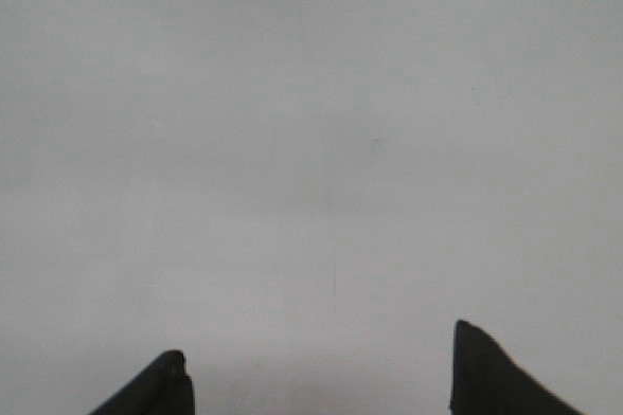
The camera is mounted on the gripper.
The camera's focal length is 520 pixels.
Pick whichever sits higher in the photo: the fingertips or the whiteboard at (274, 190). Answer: the whiteboard at (274, 190)
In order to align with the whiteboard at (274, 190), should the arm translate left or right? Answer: left
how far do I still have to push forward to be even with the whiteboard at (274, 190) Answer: 198 mm
